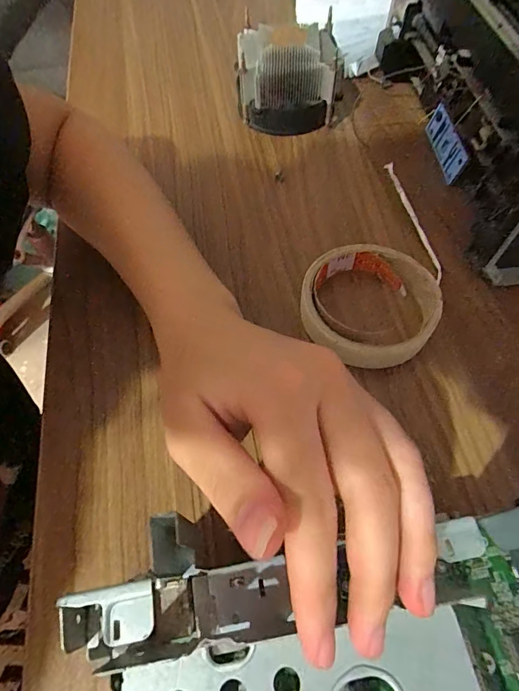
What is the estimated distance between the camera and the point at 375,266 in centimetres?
28.5

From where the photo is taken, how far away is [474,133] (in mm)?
293

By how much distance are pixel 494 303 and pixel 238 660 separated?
0.851 feet

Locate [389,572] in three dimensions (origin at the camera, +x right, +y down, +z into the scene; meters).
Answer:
(0.038, 0.067, 0.119)

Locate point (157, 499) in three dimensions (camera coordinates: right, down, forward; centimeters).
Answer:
(-5.6, 8.5, 22.1)

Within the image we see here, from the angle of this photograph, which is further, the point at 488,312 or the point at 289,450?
the point at 488,312

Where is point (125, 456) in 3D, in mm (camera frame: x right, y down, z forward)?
(-77, 64, 232)

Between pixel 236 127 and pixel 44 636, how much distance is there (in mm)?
410

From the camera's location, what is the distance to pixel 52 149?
27.4cm

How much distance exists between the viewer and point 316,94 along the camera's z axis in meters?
0.356

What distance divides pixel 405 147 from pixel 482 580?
0.338 metres

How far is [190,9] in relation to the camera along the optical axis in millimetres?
530

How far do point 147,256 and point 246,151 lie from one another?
0.215 meters

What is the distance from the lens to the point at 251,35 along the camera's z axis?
372 millimetres

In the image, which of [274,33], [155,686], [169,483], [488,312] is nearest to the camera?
[155,686]

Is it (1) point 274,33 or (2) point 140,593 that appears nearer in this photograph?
(2) point 140,593

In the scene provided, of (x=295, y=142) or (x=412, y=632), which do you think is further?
(x=295, y=142)

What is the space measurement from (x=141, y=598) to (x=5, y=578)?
224mm

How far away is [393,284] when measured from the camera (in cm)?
28.6

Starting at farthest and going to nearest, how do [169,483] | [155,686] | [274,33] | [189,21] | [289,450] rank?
[189,21] > [274,33] > [169,483] > [155,686] > [289,450]

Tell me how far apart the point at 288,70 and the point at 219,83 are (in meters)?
0.115

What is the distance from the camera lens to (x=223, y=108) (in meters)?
0.404

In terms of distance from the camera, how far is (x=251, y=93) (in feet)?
1.164
